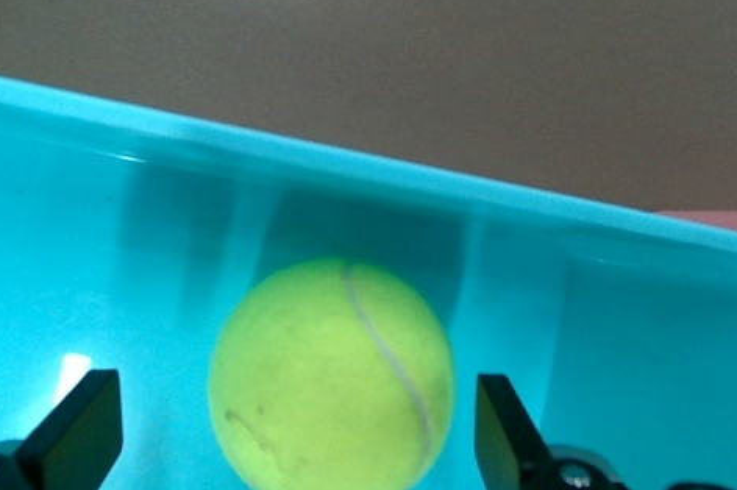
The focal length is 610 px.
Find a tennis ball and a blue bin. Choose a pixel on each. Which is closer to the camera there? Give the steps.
Tennis ball: pixel (331, 376), depth ~ 14.2 cm
Blue bin: pixel (33, 228), depth ~ 18.8 cm
Depths: 14.2 < 18.8
Answer: tennis ball
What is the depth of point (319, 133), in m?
0.199
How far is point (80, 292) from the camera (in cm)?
19.0
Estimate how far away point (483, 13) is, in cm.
20.7
